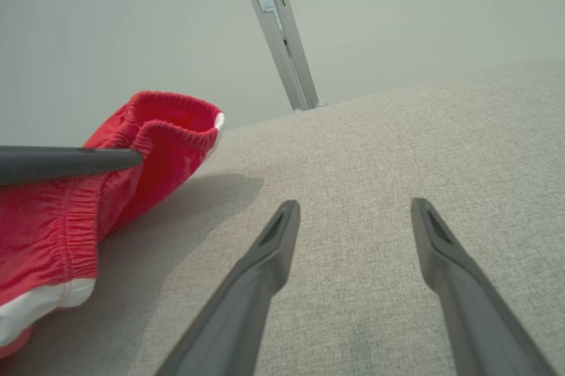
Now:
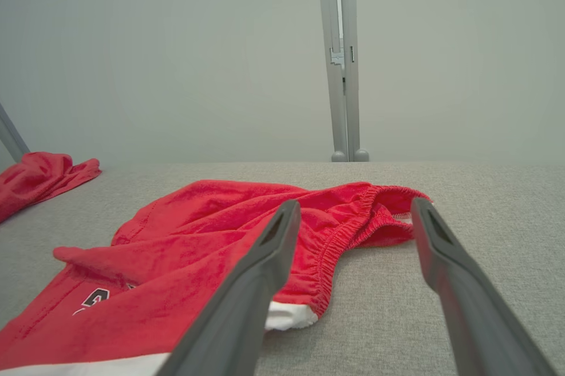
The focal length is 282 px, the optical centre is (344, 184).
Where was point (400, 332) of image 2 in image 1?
[359, 259]
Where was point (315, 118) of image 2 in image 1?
[263, 79]
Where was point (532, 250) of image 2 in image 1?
[493, 147]
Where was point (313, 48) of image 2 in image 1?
[239, 1]
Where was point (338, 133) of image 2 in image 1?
[291, 90]
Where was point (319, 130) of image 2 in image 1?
[271, 91]
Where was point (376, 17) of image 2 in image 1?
out of view
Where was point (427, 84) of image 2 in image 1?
[370, 13]
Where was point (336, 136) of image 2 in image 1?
[290, 93]
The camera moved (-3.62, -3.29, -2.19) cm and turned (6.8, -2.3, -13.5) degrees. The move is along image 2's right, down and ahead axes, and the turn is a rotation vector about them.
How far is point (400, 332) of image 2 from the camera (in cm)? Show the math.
Match in image 1: (359, 259)
Lens distortion: small
Without the rotation = (359, 259) rotated by (-6.8, 2.3, 13.5) degrees = (348, 299)
Disparity in x = 348 - 400 = -52 px
Pixels from centre = 348 - 344 = 4 px
Depth = (focal length * move right - pixels from centre * move ahead) / disparity = (282 * (-3.62) - 4 * (-2.19)) / (-52) = (-1020.84 - (-8.76)) / (-52) = -1012.08 / (-52) = 19.5 cm
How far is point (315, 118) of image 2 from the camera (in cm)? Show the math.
Match in image 1: (263, 79)
Lens distortion: small
Without the rotation = (263, 79) rotated by (-6.8, 2.3, 13.5) degrees = (299, 102)
Disparity in x = 299 - 315 = -16 px
Pixels from centre = 299 - 344 = -45 px
Depth = (focal length * move right - pixels from centre * move ahead) / disparity = (282 * (-3.62) - (-45) * (-2.19)) / (-16) = (-1020.84 - 98.55) / (-16) = -1119.39 / (-16) = 70.0 cm
